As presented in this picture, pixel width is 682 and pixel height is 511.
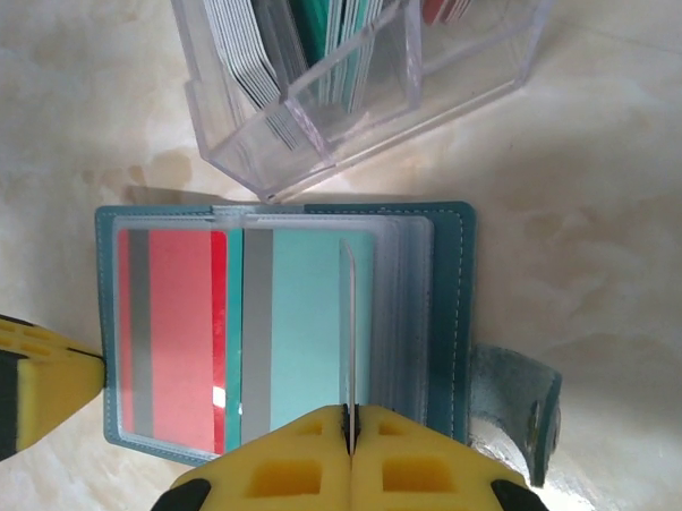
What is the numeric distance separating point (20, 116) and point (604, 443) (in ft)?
1.004

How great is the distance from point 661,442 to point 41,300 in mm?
277

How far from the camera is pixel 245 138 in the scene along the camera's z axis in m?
0.112

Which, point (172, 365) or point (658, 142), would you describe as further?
point (172, 365)

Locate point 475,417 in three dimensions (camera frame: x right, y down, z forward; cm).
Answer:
(3.9, 4.7, 12.9)

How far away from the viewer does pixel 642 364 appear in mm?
109

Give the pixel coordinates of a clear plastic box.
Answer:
(361,77)

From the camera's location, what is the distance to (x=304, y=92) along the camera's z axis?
98 millimetres

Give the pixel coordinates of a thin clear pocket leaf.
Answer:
(350, 314)

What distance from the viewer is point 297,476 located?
71mm

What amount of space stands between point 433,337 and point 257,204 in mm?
80

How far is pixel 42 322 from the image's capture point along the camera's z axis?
0.792 ft

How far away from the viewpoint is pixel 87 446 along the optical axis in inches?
8.81

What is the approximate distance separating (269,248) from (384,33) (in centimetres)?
8.0

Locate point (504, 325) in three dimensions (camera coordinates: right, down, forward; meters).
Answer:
(0.046, 0.020, 0.125)

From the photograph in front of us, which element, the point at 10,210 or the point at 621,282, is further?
the point at 10,210

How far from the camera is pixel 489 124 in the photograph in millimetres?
126

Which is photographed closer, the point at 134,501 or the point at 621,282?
the point at 621,282

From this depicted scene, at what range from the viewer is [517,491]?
0.059m

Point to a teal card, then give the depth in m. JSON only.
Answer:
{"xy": [305, 326], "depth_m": 0.141}
